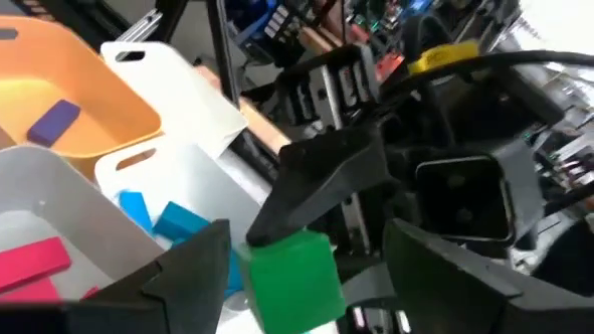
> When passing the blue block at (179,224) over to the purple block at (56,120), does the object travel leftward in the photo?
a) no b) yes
b
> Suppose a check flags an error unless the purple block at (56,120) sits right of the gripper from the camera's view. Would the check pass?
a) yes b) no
b
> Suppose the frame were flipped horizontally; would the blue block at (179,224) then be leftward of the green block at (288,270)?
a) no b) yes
a
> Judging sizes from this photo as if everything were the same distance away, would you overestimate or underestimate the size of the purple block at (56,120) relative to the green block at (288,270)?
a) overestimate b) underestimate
b
